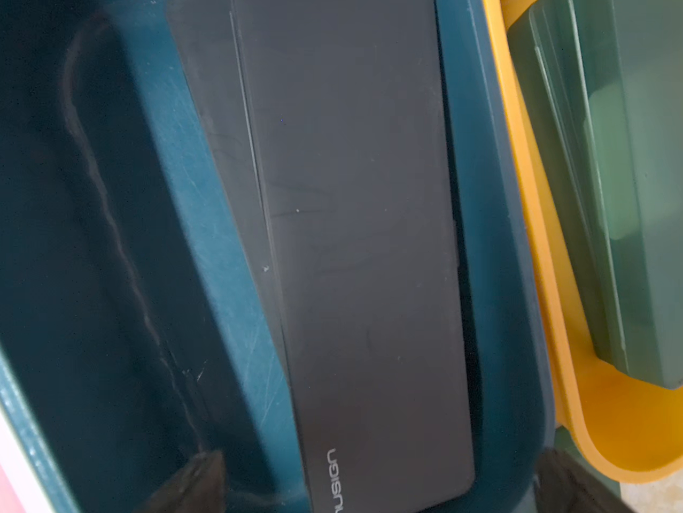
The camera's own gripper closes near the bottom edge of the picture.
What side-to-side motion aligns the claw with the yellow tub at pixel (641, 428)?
Looks like 0.138 metres right.

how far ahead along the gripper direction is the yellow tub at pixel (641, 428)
I'd say 0.075 metres.

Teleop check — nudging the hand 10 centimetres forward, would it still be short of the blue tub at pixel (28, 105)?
No

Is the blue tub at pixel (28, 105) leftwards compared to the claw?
Yes

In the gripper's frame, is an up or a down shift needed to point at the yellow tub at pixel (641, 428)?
Move down.

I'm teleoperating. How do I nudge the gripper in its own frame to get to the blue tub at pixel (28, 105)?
It's 0.126 metres left, 0.082 metres up and 0.078 metres forward in the gripper's frame.

